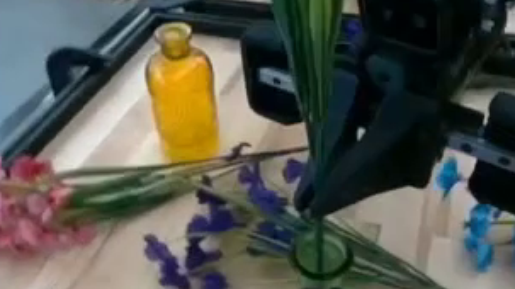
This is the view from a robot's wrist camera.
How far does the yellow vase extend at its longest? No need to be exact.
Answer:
About 13 centimeters
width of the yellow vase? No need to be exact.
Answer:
About 6 centimeters
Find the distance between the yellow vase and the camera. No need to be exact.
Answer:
About 51 centimeters
